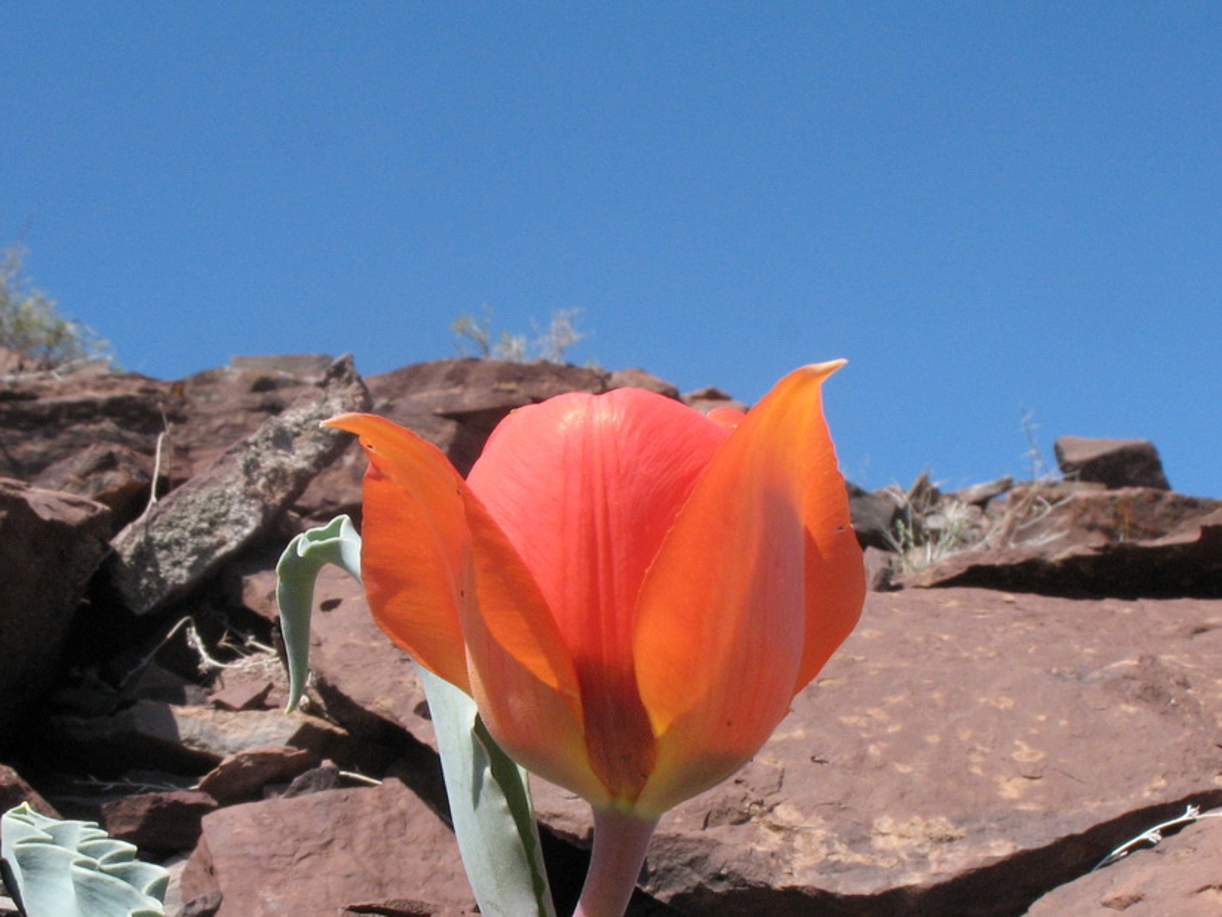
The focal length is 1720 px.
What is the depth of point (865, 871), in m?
0.37
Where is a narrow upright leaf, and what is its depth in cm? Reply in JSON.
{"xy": [461, 776], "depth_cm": 25.7}
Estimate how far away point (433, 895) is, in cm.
37.7
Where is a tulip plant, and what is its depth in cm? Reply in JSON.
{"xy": [613, 705], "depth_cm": 21.1}
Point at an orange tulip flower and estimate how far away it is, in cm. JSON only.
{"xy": [617, 597], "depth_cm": 20.7}
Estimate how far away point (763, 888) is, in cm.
36.8
